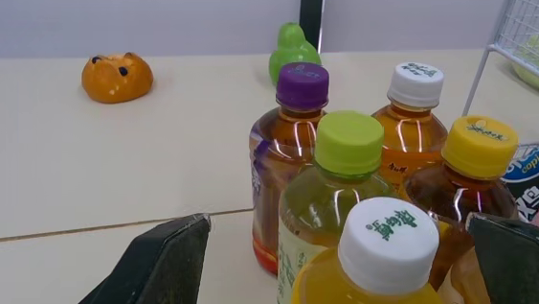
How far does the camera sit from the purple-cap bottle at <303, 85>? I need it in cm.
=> 20.3
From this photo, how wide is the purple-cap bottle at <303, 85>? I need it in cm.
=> 2.9
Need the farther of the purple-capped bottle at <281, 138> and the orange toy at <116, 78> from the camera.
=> orange toy
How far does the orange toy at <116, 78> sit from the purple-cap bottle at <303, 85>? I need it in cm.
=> 35.8
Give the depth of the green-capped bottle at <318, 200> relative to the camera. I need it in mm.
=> 172
